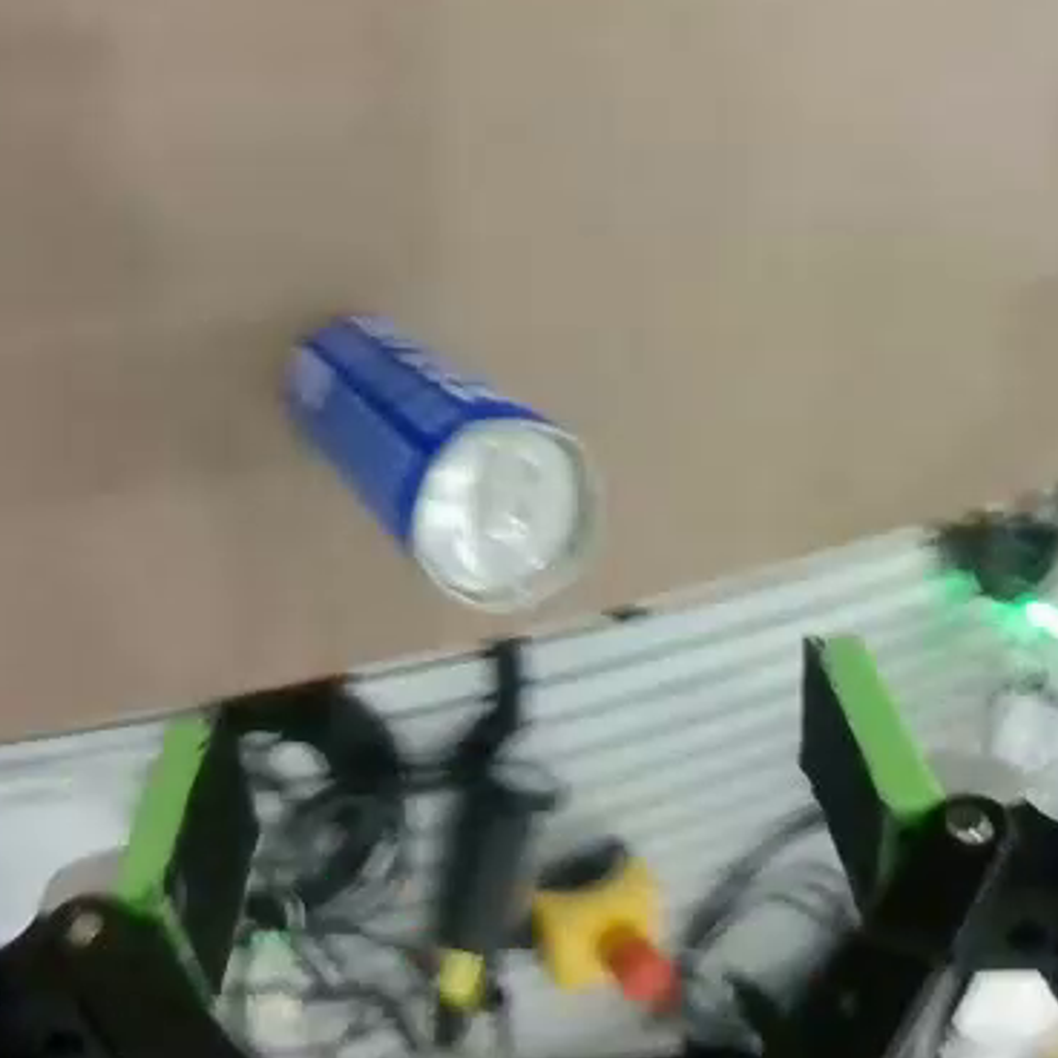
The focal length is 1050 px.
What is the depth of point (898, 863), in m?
0.093
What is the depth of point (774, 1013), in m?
0.556
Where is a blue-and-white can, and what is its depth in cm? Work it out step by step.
Pixel: (475, 481)
Edge pixels: (374, 516), (503, 397)
Size in pixels = √((503 − 374)² + (516 − 397)²) = 176 px
Physical size ≈ 4.6 cm
Distance = focal length × physical size / size in pixels = 1050 × 4.6 / 176 = 27.4 cm
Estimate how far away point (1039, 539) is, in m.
0.748
